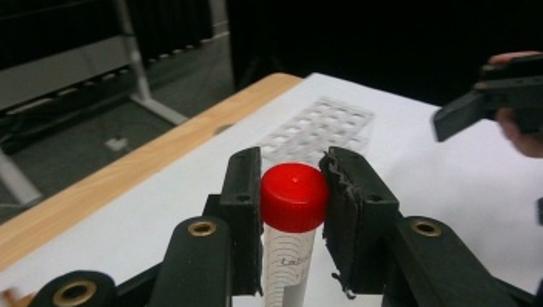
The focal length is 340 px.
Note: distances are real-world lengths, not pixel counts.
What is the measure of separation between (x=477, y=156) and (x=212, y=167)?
1.208 feet

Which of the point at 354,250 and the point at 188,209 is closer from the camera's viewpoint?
the point at 354,250

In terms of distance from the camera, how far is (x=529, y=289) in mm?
309

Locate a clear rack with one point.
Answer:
(318, 127)

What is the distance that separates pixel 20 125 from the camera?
169.1cm

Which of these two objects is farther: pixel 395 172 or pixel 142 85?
pixel 142 85

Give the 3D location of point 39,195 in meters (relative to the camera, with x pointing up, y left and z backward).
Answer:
(-0.164, 0.913, -1.277)

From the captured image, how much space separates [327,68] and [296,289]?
1328mm

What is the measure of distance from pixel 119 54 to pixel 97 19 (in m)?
0.353

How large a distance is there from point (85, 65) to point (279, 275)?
1.811 m

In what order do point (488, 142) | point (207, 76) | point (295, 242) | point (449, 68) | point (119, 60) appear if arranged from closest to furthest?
1. point (295, 242)
2. point (488, 142)
3. point (449, 68)
4. point (119, 60)
5. point (207, 76)

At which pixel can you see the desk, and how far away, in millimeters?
(429, 181), 433 millimeters

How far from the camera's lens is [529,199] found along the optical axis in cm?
40.2

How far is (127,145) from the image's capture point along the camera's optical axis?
5.159 feet

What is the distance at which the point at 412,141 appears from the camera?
0.503 meters

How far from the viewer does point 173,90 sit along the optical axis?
204.7cm

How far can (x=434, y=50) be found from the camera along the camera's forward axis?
3.149 ft

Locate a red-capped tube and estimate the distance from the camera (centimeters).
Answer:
(290,235), 9.6 centimeters

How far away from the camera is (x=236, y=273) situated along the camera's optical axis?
0.079 m

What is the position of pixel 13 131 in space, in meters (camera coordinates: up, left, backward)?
(0.108, 1.289, -1.627)
